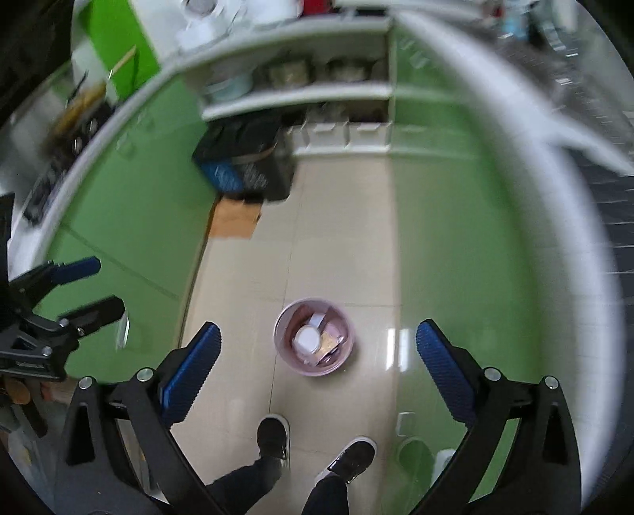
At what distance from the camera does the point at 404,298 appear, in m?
About 0.822 meters
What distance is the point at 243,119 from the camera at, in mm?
About 1003 millimeters
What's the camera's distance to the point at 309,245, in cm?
About 105.5 centimeters
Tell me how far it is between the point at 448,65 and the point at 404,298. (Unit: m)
About 0.741 meters
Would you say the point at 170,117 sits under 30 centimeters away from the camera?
No
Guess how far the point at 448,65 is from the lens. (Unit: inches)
About 8.6 inches
